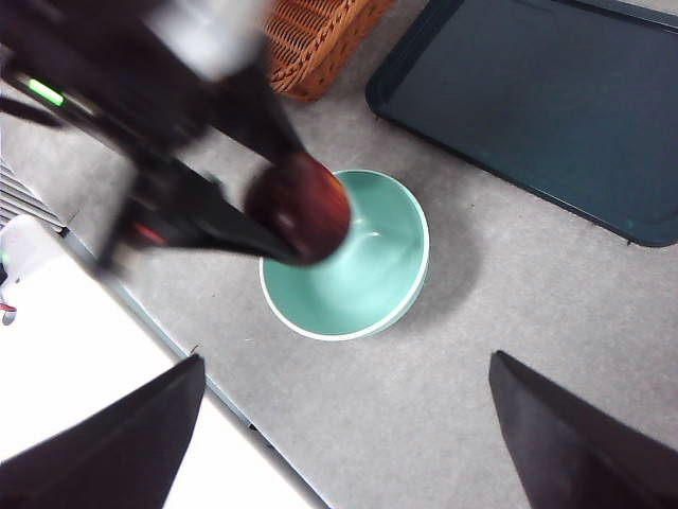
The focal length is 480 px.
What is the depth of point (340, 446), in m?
0.33
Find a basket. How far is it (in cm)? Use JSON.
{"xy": [304, 57], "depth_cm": 37.6}
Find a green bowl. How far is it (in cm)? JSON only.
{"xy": [354, 294], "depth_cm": 35.7}
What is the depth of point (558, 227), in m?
0.33
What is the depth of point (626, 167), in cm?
32.2
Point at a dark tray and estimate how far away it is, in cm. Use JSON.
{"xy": [549, 92], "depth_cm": 36.0}
